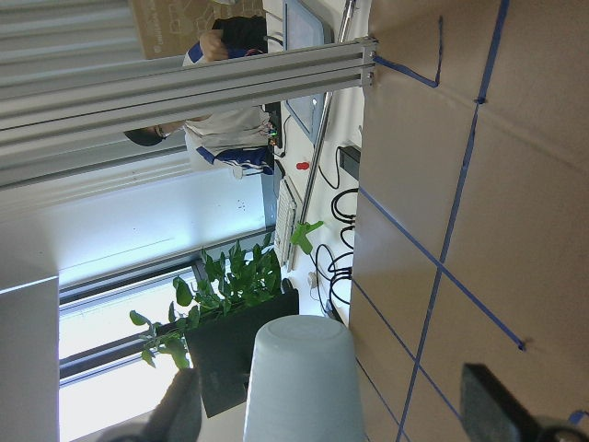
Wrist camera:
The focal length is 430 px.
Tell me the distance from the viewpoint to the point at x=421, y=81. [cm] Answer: I'd say 56.0 cm.
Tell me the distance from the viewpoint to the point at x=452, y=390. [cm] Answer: I'd say 69.9 cm.
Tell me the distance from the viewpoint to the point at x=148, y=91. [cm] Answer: I'd say 52.7 cm.
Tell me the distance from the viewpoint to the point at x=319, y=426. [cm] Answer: I'd say 21.1 cm.
